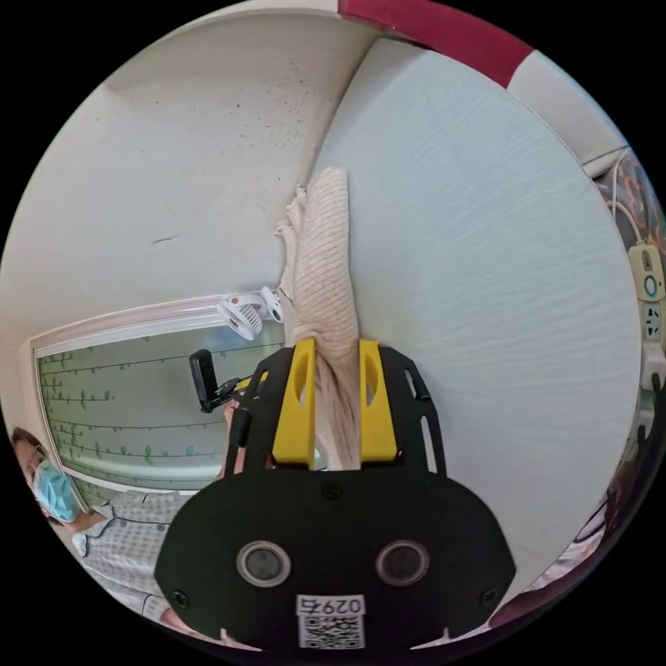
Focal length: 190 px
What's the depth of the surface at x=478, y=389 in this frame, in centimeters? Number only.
7.9
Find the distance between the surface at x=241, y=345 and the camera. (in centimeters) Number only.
78.8
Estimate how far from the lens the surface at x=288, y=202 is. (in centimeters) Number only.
31.1
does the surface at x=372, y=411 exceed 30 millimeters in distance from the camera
Yes
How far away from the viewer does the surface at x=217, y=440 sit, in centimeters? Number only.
72.5
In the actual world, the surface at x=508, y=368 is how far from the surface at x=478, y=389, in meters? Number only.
0.020
